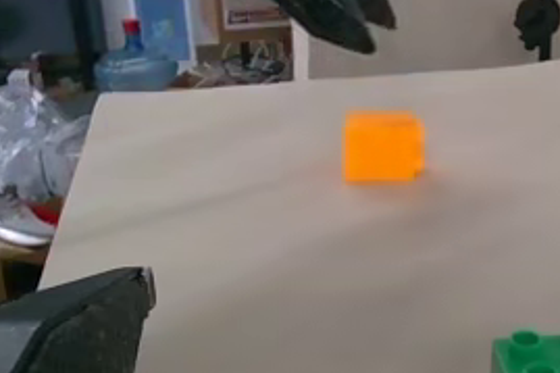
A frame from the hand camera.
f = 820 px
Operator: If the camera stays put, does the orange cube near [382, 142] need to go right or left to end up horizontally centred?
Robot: Left.
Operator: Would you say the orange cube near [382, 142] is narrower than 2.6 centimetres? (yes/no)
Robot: No.
